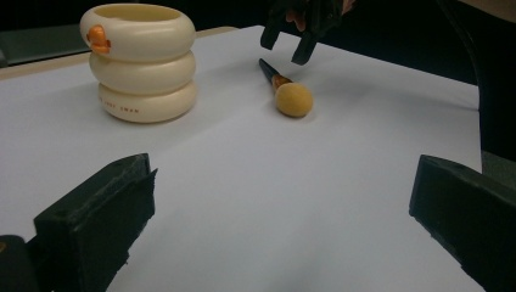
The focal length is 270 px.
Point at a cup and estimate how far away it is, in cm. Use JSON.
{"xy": [139, 35], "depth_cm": 22.3}
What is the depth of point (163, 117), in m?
0.274
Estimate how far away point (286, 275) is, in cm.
16.8
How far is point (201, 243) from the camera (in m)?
0.178
